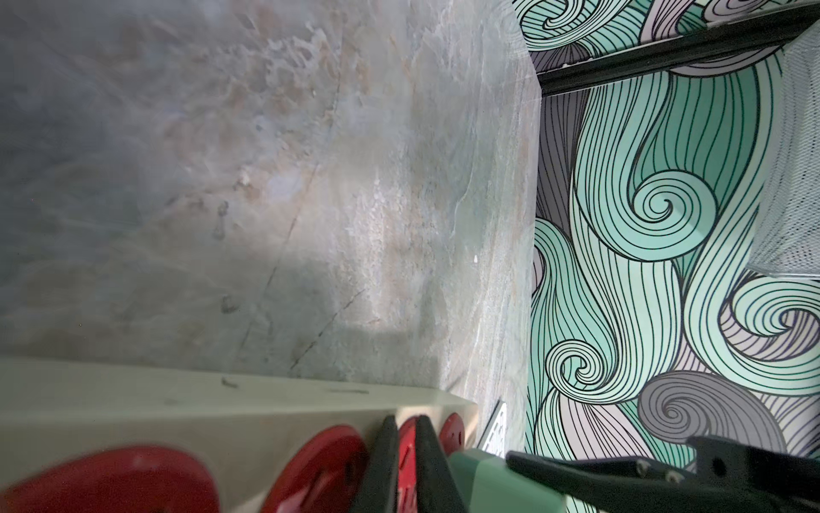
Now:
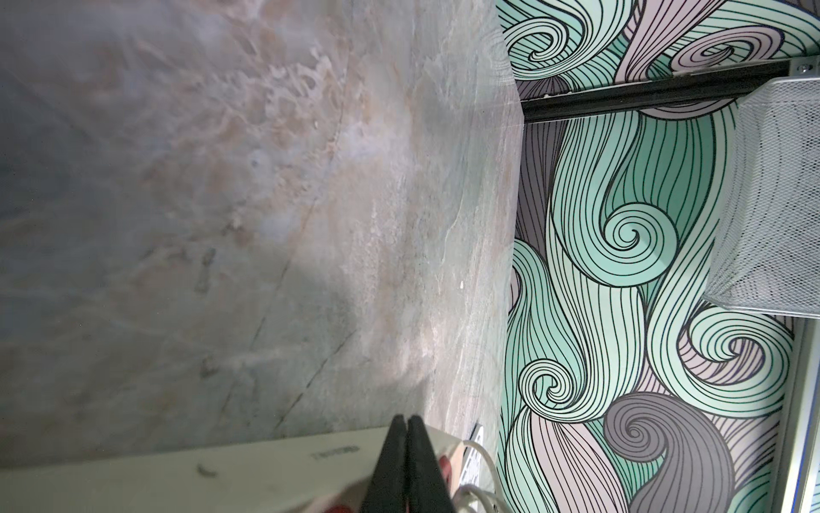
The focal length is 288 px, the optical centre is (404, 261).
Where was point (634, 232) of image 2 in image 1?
[667, 202]
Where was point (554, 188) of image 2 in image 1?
[576, 161]
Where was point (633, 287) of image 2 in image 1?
[667, 261]
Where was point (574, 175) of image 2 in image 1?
[599, 145]
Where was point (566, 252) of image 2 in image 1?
[591, 228]
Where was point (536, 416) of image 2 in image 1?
[565, 398]
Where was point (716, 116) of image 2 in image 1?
[759, 68]
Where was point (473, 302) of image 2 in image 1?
[490, 277]
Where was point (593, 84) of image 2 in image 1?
[616, 46]
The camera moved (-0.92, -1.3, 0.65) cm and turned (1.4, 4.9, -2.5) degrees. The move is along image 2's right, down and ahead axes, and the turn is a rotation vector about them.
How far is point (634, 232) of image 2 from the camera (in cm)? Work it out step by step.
Same point in image 1: (667, 202)
Lens distortion: small
Corrected for the turn = (667, 202) rotated by (-1.4, -4.9, 2.5) degrees = (626, 223)
Disparity in y = 223 - 232 = -9 px, too small to triangulate
Depth by eye ≈ 49.7 cm
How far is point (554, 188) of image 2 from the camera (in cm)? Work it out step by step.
Same point in image 1: (576, 161)
Lens distortion: small
Corrected for the turn = (576, 161) rotated by (-1.4, -4.9, 2.5) degrees = (547, 180)
Disparity in y = 180 - 188 = -8 px, too small to triangulate
Depth by eye ≈ 54.7 cm
